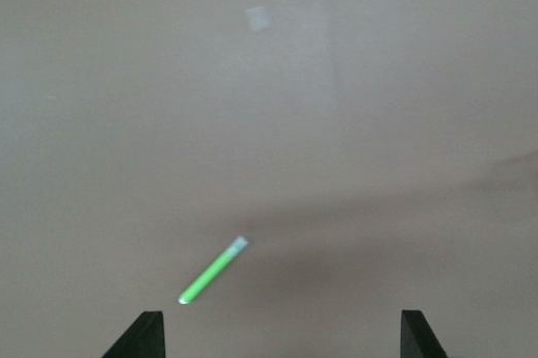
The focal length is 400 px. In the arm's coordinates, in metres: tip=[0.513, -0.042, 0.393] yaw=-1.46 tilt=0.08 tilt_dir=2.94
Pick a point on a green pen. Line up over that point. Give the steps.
Green pen: pixel (239, 244)
Spot straight below the gripper: (308, 165)
Gap right in the picture ≈ -0.101 m
Gap up in the picture ≈ -0.114 m
Picture right, in the arm's axes = (cos(yaw), sin(yaw)) = (cos(-1.46), sin(-1.46)) = (0.111, -0.994)
Picture up, in the arm's axes = (-sin(yaw), cos(yaw)) = (0.994, 0.111)
Move = gap right * picture right + gap up * picture up = -0.101 * (0.111, -0.994) + (-0.114) * (0.994, 0.111) = (-0.125, 0.088) m
Target = tip + move = (0.513, -0.042) + (-0.125, 0.088) = (0.388, 0.046) m
Distance to move = sqrt((-0.125)^2 + 0.088^2) = 0.153 m
Lined up already (within 0.02 m)? 0.153 >= 0.02, so no
